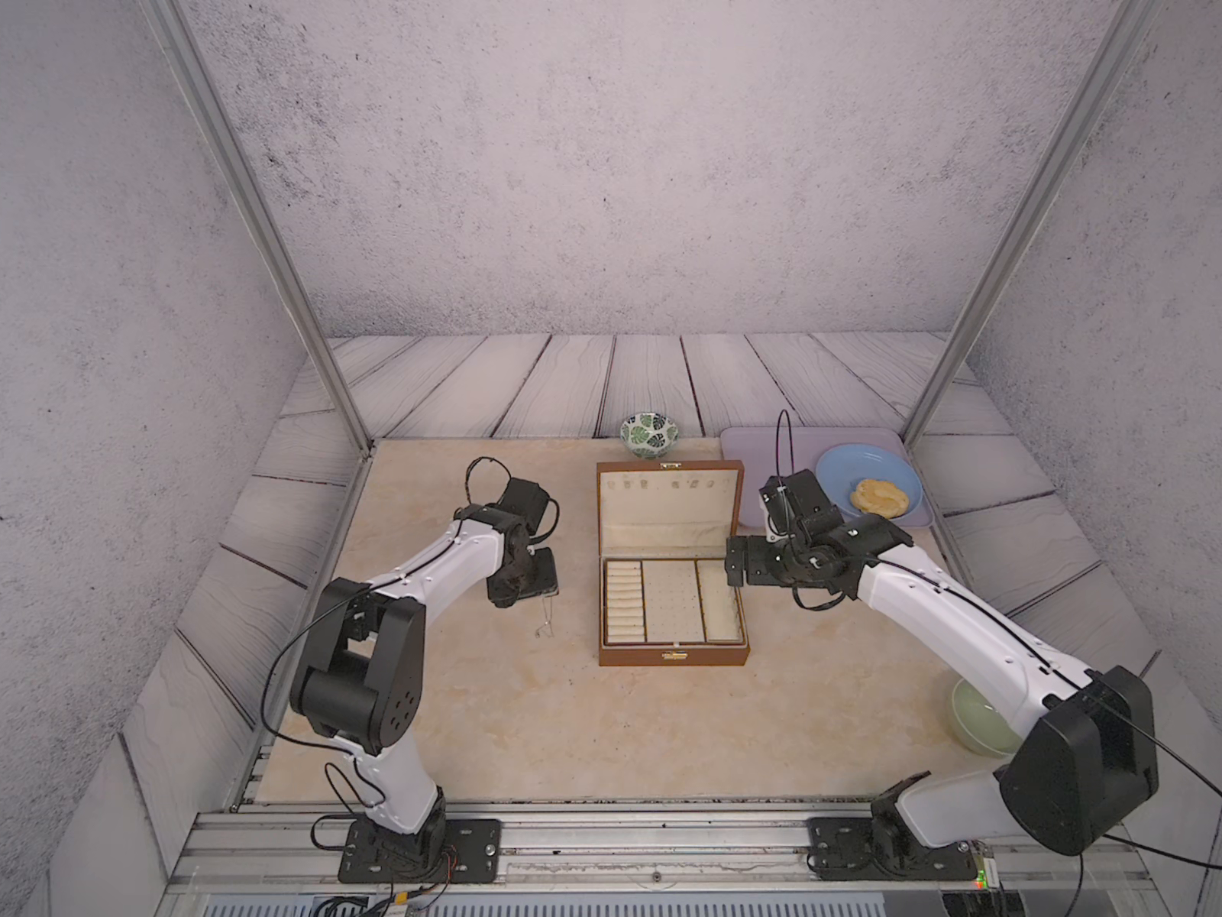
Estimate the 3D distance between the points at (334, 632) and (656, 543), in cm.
58.6
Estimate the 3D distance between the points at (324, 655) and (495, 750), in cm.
43.2
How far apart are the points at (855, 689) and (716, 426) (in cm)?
58.5
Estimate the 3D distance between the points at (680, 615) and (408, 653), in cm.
51.1
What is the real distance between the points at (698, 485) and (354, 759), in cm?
60.3
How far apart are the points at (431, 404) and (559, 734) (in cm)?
70.4
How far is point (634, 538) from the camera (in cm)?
97.1
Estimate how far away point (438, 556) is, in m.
0.59
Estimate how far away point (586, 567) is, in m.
1.03
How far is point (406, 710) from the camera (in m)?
0.51
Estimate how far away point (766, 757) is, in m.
0.82
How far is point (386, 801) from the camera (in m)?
0.58
